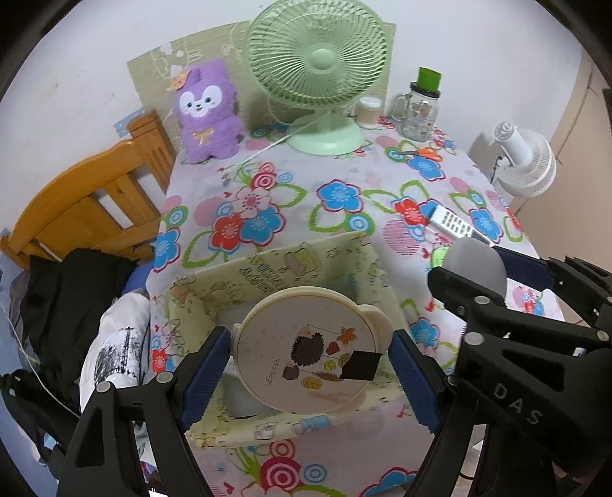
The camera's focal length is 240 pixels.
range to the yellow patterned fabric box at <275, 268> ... 227 mm
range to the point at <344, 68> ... 239 mm
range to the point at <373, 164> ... 417 mm
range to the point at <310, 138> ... 431 mm
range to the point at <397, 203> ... 367 mm
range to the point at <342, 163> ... 417 mm
